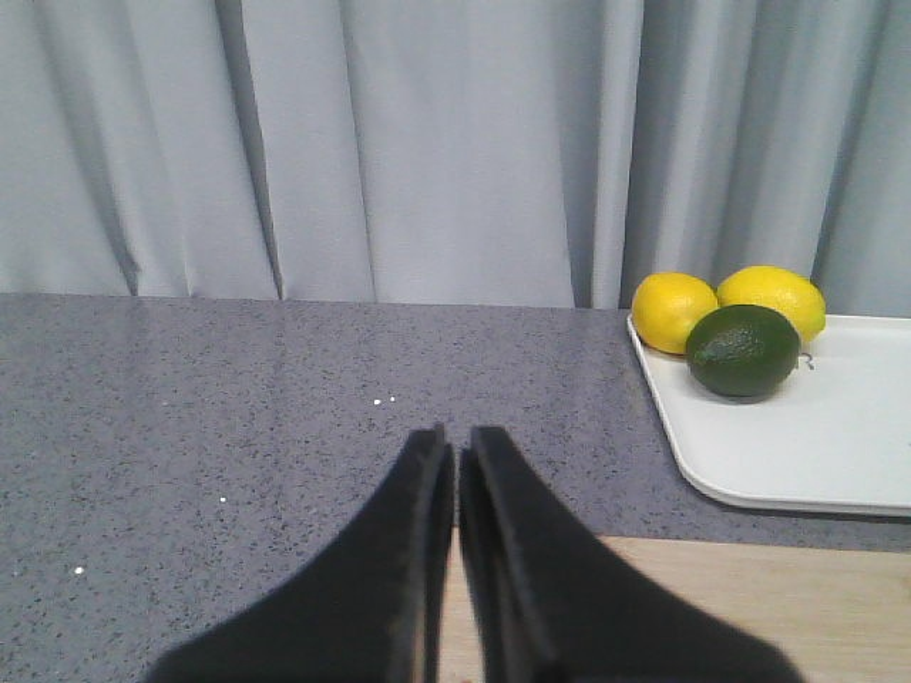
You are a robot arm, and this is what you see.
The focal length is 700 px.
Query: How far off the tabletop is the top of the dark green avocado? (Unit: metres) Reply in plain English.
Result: It reaches 0.065 meters.
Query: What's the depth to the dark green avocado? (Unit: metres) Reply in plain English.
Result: About 0.478 meters.
